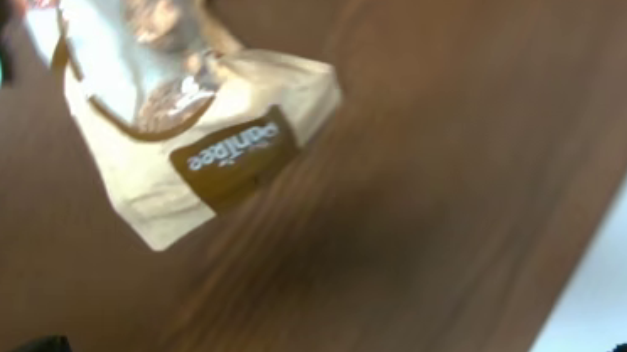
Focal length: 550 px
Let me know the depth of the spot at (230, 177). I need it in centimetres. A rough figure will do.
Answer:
33 cm
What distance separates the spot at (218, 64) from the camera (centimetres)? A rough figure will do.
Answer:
28 cm
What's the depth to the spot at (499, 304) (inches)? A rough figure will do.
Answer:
20 in
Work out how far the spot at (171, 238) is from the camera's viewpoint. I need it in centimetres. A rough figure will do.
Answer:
35 cm
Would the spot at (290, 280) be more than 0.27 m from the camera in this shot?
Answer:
yes
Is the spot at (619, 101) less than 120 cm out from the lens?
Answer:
yes
